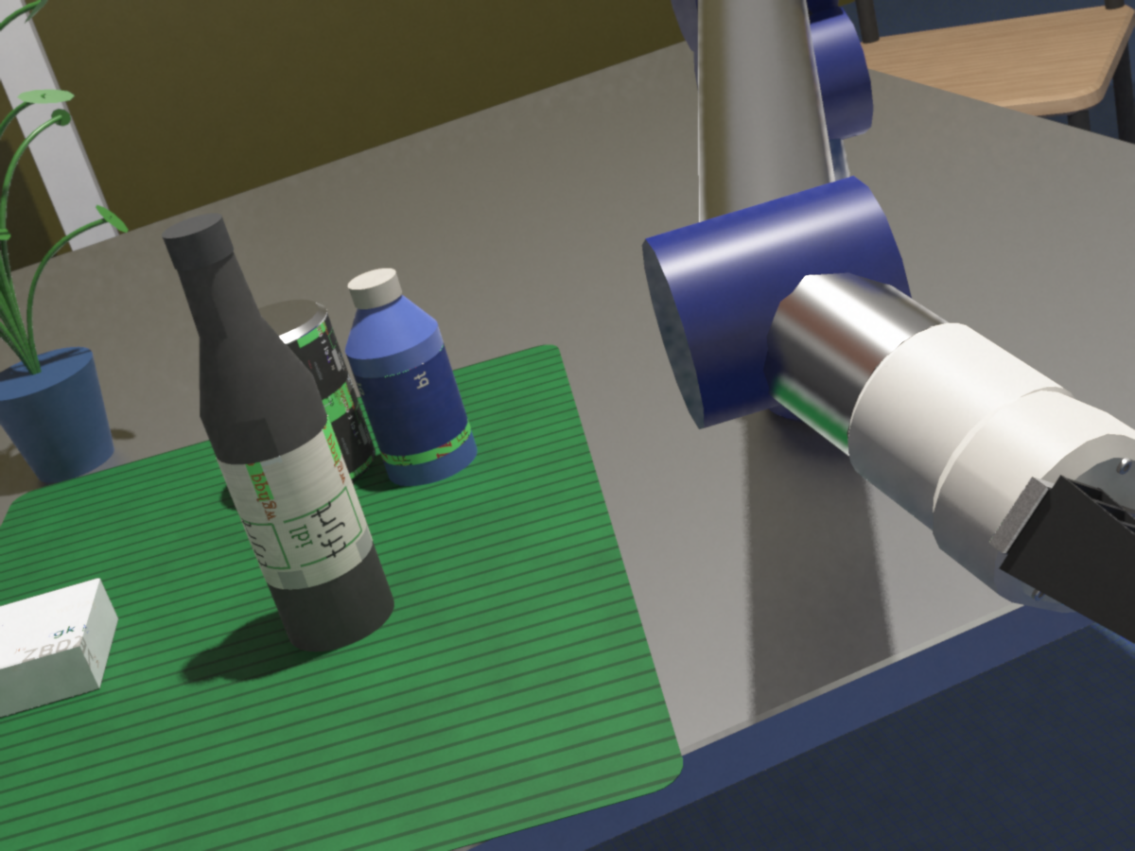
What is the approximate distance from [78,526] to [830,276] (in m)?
0.67

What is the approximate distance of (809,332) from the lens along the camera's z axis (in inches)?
20.42

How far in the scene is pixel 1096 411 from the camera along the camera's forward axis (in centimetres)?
47.3

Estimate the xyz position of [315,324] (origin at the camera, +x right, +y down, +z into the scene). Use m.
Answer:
(-0.155, -0.062, 0.956)

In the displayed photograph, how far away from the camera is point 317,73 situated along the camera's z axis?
4297mm

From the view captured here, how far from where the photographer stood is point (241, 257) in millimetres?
1507

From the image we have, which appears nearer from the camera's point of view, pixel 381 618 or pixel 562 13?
pixel 381 618

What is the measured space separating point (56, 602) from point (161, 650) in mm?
71

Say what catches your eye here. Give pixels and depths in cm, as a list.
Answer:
- bottle (278,453): 77.1 cm

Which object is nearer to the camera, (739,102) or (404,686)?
(739,102)

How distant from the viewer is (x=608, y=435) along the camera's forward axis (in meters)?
0.96

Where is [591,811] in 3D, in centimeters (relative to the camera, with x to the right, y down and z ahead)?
(1.0, 16.6, 66.9)

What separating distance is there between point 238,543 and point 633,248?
0.44m

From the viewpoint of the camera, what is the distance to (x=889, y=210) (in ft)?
3.87

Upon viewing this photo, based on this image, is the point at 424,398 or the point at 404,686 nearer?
the point at 404,686

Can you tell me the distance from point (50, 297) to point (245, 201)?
0.24m

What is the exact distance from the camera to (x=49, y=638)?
848mm

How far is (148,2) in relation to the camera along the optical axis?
4.09 m
